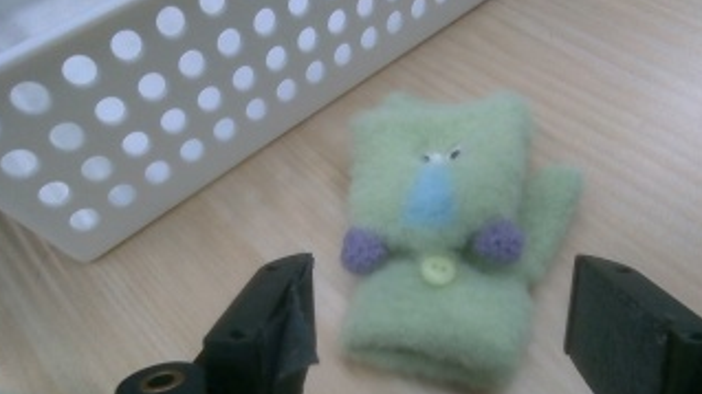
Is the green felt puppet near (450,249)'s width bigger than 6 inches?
no
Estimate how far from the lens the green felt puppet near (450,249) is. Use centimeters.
15.5 centimeters
